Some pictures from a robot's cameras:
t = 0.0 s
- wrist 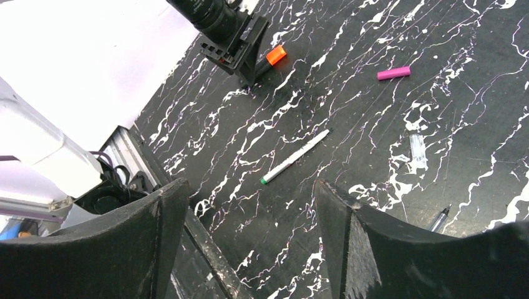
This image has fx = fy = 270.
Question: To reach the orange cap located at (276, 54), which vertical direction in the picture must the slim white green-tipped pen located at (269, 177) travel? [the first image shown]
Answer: up

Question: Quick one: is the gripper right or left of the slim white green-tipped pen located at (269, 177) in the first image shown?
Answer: left

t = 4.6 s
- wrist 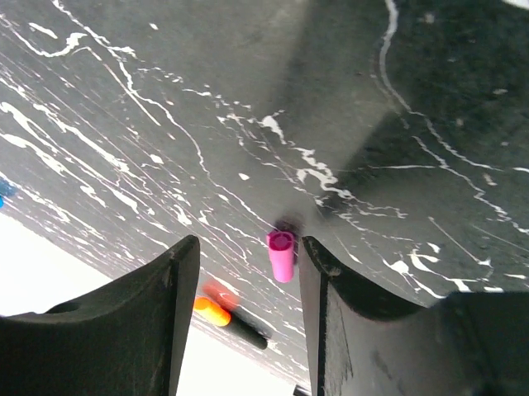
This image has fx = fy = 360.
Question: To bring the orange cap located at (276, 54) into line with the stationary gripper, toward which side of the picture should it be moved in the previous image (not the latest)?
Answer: left

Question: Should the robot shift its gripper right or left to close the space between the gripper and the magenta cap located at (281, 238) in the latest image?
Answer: right

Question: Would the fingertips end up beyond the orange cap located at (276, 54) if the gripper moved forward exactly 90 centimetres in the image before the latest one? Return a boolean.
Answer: true

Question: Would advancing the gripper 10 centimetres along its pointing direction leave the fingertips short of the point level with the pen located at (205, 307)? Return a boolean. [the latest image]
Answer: false

